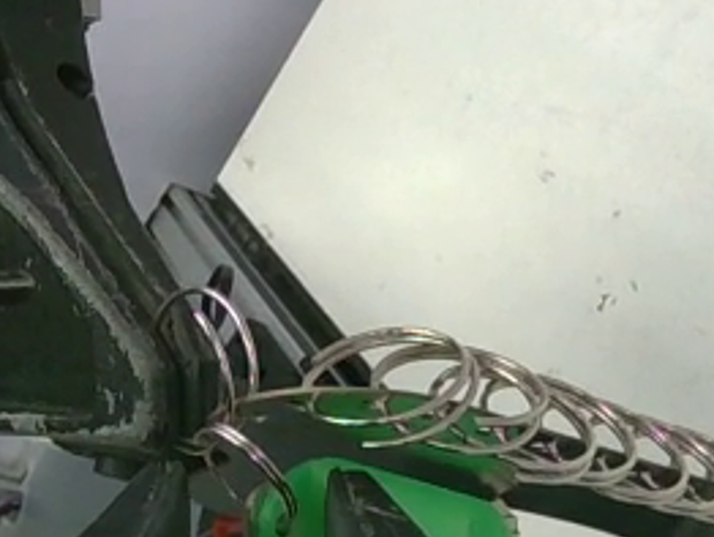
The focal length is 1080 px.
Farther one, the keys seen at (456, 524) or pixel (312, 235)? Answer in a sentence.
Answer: Comparing the keys seen at (456, 524) with pixel (312, 235), the object at greater depth is pixel (312, 235).
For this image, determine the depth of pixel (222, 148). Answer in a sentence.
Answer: The camera is separated from pixel (222, 148) by 841 millimetres.
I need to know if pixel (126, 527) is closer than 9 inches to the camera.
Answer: yes
